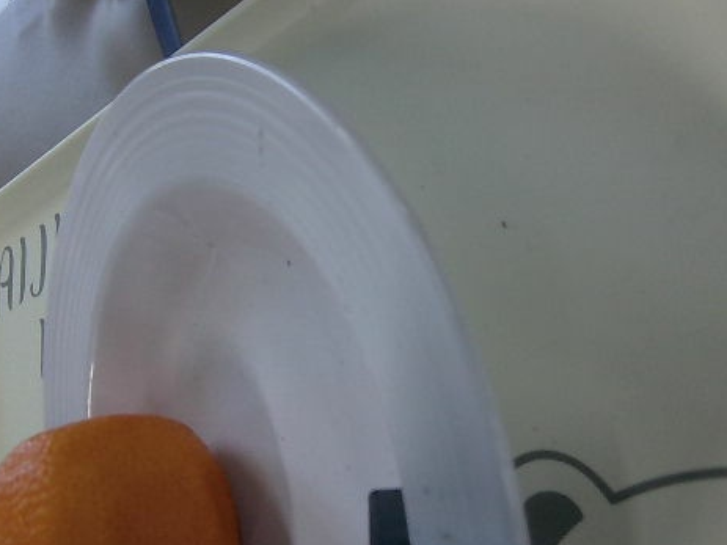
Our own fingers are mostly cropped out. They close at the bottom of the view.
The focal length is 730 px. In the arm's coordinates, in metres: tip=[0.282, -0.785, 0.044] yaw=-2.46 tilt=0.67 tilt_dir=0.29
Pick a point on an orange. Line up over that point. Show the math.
Orange: pixel (107, 541)
Spot straight below the gripper: (492, 507)
Offset right in the picture: about -0.078 m
Offset up in the picture: about -0.006 m
Picture right, in the arm's axes = (cos(yaw), sin(yaw)) = (cos(-2.46), sin(-2.46)) = (-0.777, -0.630)
Picture up, in the arm's axes = (-sin(yaw), cos(yaw)) = (0.630, -0.777)
Move = offset right * picture right + offset up * picture up = -0.078 * (-0.777, -0.630) + (-0.006) * (0.630, -0.777) = (0.057, 0.054) m
Target = tip + move = (0.282, -0.785) + (0.057, 0.054) = (0.339, -0.731) m
Length of the move = sqrt(0.057^2 + 0.054^2) = 0.079 m
Lined up before the move (within 0.02 m)? 0.079 >= 0.02, so no
